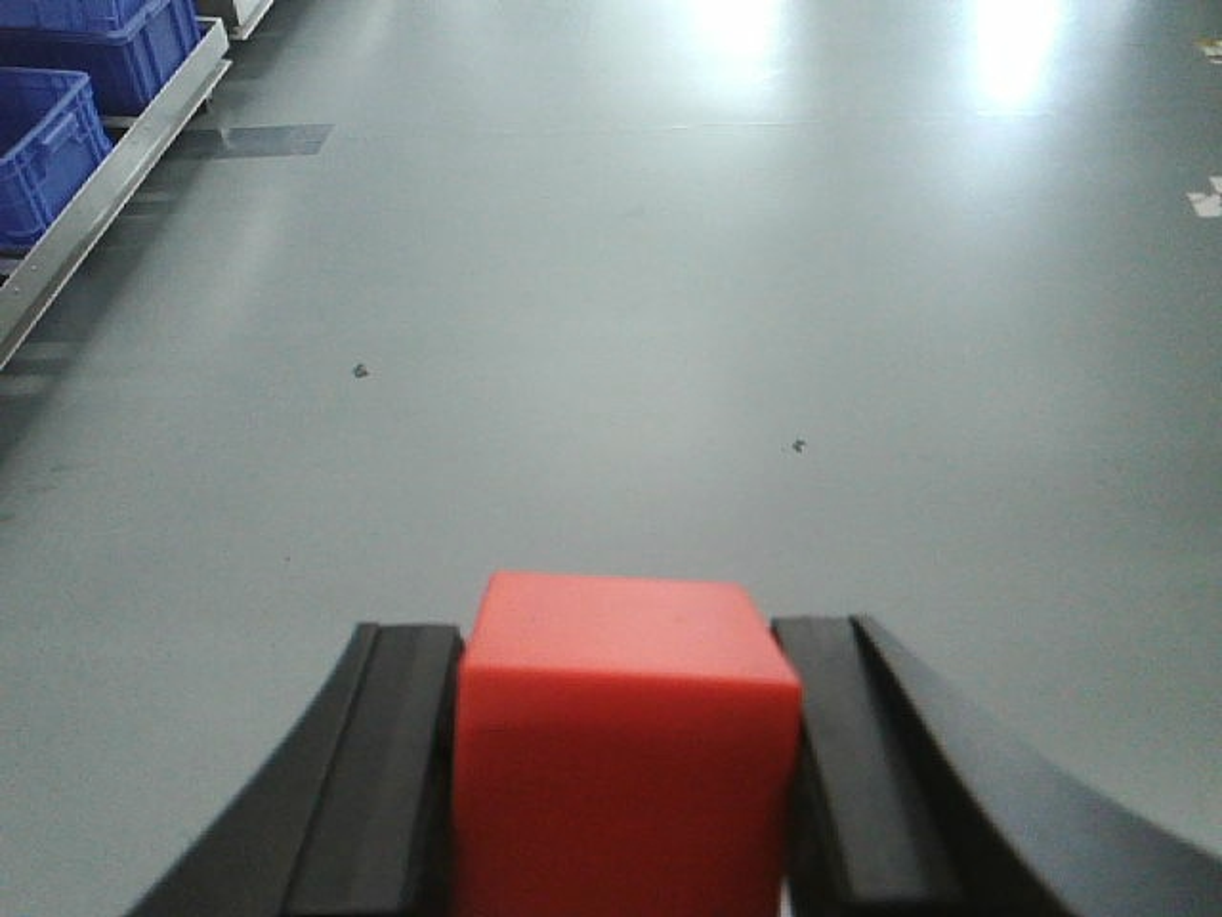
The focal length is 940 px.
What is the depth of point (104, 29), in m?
1.83
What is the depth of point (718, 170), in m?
1.97
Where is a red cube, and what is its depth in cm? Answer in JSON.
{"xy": [627, 755], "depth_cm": 9.1}
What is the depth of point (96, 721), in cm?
126.6
